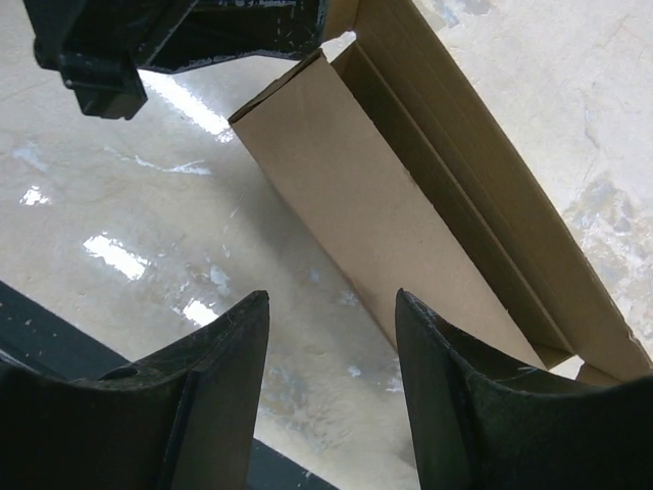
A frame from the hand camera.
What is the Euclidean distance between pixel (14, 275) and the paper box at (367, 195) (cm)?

Around 21.6 cm

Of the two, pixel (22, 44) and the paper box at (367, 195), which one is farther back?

Pixel (22, 44)

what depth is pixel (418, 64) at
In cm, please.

Around 14.0 cm

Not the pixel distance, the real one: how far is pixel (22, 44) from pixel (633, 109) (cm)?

Around 41.8 cm

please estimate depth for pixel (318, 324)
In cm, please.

Around 26.5 cm

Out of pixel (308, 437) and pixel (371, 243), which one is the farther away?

Pixel (308, 437)

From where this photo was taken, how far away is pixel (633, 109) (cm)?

Around 30.4 cm

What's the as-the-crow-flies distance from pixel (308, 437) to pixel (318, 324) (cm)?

Around 7.6 cm

